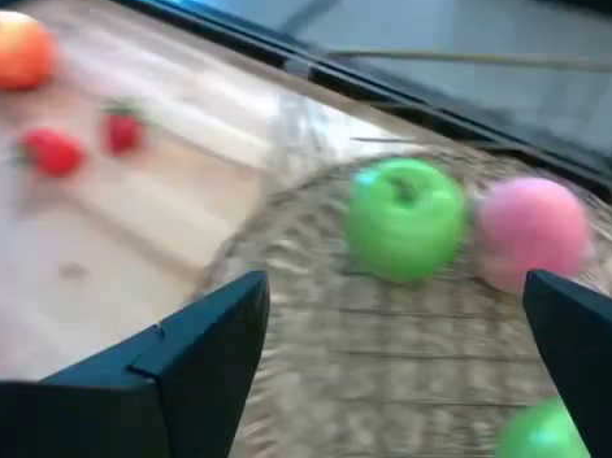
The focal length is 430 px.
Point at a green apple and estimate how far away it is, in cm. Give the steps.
Position in the image: (406, 216)
Edge pixels: (406, 158), (406, 280)
Apparent size = 280 - 158 = 122 px
True size ≈ 7.8 cm
Depth = focal length × true size / apparent size = 430 × 7.8 / 122 = 27.5 cm
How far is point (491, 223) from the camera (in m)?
0.260
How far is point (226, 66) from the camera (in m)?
0.455
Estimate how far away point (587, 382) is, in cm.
8.4
